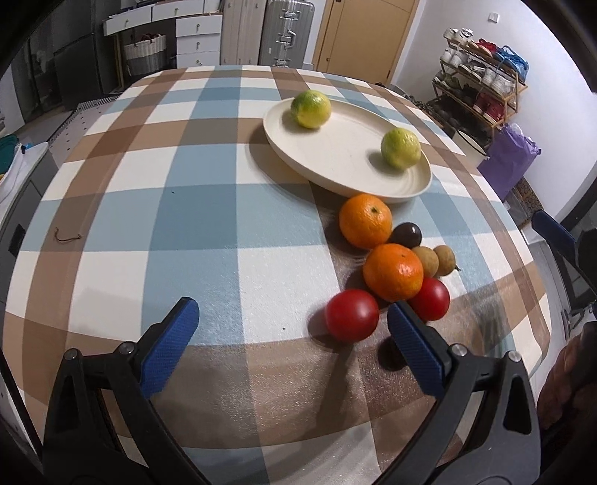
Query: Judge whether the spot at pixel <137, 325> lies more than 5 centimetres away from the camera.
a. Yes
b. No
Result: a.
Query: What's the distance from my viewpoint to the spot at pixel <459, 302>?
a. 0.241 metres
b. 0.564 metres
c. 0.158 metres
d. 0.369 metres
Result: c.
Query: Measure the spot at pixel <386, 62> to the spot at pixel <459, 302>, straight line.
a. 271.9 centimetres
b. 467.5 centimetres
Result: a.
